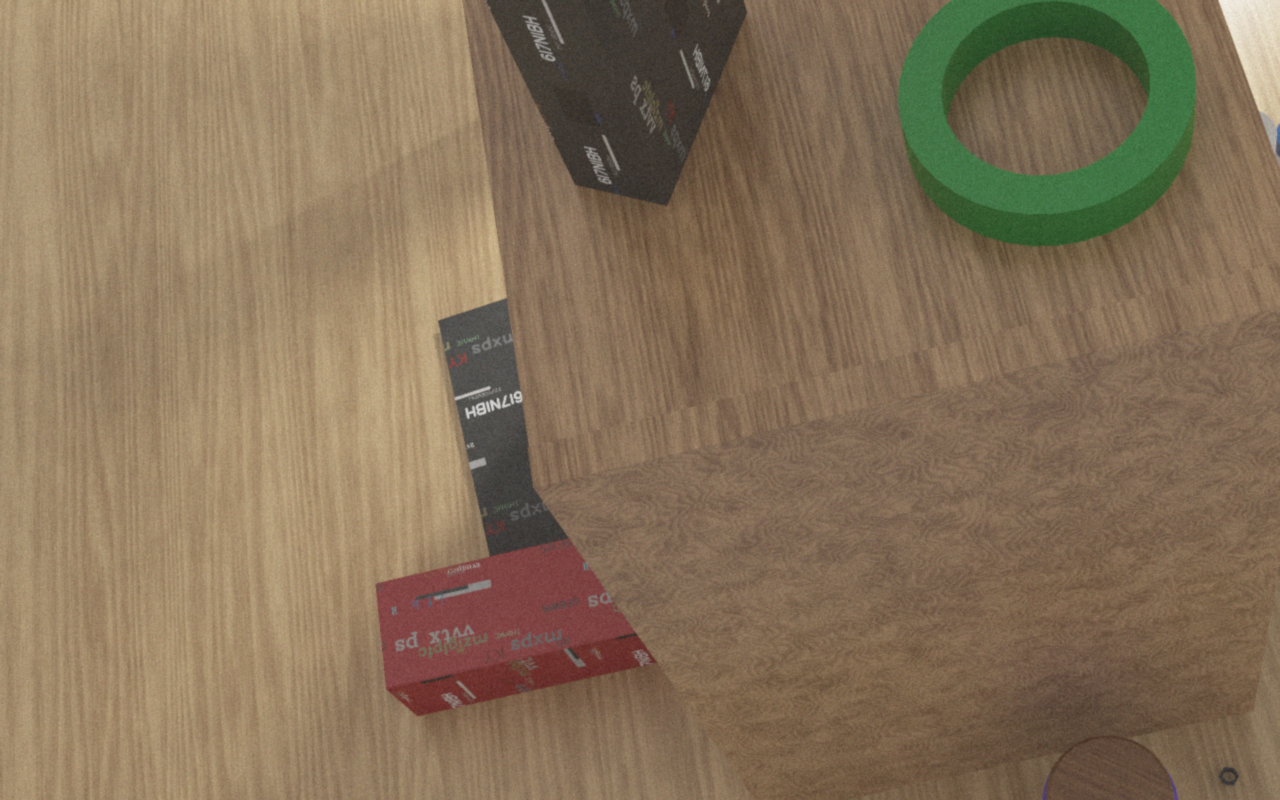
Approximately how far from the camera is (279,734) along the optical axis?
1315 mm

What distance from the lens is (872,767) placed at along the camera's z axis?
1163 millimetres

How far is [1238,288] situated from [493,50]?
12.50 inches

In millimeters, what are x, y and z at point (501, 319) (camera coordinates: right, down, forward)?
(-96, -56, 1396)

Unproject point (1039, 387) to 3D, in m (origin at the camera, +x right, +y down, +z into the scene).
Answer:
(0.147, -0.005, 0.746)

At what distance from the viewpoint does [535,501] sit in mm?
1332

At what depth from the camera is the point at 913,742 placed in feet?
3.711

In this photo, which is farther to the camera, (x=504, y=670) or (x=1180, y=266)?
(x=504, y=670)

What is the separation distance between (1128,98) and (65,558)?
35.22 inches

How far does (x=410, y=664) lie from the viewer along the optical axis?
4.091 feet

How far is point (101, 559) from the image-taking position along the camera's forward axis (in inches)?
55.09

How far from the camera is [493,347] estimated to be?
1388 millimetres

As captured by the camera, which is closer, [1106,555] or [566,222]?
[566,222]

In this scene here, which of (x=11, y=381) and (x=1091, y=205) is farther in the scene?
(x=11, y=381)

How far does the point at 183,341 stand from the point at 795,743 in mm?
596

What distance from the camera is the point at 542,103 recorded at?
29.52 inches

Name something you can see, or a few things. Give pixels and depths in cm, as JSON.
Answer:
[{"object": "box", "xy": [500, 629], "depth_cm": 124.3}]

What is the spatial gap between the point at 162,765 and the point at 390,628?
19.5cm
